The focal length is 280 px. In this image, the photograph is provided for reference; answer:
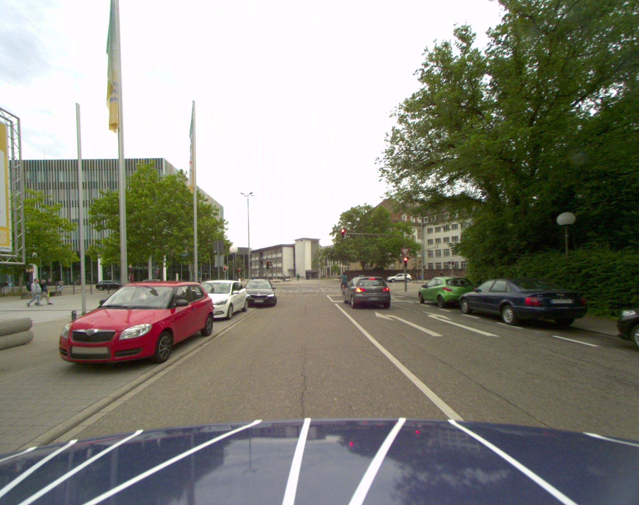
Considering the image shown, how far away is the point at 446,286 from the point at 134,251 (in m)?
23.2

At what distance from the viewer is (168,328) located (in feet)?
17.0

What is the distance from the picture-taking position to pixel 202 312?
6905 millimetres

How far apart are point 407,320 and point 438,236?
242 ft

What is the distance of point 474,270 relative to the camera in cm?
1765

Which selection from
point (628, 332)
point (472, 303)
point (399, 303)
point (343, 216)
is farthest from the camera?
point (343, 216)

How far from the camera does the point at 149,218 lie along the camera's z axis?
2226 cm

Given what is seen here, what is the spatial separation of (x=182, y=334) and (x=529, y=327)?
10.1 meters

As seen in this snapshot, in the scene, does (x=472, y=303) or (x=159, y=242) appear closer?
(x=472, y=303)

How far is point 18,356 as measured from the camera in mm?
5641

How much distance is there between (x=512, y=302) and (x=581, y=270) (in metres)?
3.94

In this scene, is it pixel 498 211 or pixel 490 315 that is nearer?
pixel 490 315

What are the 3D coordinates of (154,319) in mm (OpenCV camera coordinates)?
(-3256, 1326, 5280)

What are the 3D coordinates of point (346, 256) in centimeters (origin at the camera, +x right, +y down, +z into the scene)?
(593, 108, 6350)

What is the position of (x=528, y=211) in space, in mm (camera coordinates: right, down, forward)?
(10981, -2090, 15547)

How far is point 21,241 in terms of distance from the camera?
662 centimetres

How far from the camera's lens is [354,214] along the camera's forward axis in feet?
198

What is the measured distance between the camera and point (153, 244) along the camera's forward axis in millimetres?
24497

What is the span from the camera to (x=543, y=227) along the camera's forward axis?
14.4m

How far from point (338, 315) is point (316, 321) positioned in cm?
153

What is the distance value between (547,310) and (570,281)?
4.31m

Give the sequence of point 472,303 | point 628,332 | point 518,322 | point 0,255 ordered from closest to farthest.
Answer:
point 628,332
point 0,255
point 518,322
point 472,303

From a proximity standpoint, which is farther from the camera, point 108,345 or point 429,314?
point 429,314
